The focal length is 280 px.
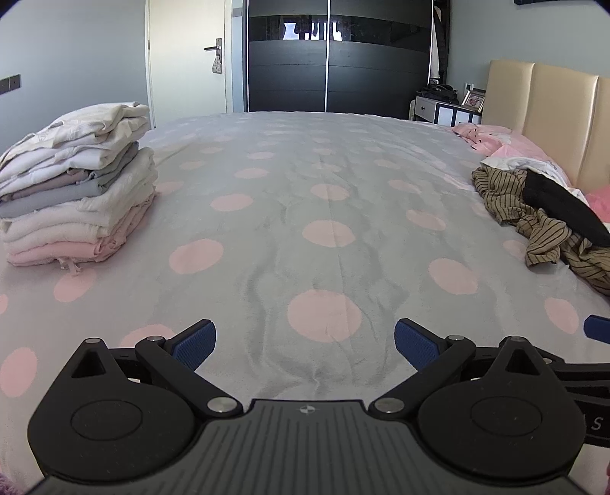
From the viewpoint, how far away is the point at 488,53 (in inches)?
50.83

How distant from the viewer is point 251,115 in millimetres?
1319

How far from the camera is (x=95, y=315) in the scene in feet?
0.817

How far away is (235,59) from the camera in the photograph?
1.981 meters

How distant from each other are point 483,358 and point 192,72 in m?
2.812

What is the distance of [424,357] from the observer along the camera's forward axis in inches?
4.11

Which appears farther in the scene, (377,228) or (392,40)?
(392,40)

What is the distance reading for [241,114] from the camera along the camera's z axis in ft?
4.593

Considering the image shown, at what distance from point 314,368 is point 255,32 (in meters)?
2.653

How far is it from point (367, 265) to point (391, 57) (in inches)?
96.01

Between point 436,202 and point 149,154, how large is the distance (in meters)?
0.542

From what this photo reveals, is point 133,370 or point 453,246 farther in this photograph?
point 453,246

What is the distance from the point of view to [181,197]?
1.598 ft

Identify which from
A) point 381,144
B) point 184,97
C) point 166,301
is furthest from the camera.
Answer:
point 184,97

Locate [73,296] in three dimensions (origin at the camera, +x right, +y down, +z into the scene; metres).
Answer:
(-0.296, 0.054, 0.266)

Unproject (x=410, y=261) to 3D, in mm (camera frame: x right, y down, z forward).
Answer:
(132, 10, 348)

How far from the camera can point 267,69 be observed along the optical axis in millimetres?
2091

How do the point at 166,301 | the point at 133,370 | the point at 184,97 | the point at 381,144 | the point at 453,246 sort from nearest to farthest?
the point at 133,370
the point at 166,301
the point at 453,246
the point at 381,144
the point at 184,97

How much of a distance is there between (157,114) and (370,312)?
9.505 ft

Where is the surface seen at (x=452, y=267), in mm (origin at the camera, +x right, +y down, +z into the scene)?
(190, 17, 340)

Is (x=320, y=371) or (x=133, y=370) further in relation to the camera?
(x=320, y=371)

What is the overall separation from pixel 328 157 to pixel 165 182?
1.345 feet

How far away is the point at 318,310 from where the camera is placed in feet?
0.911
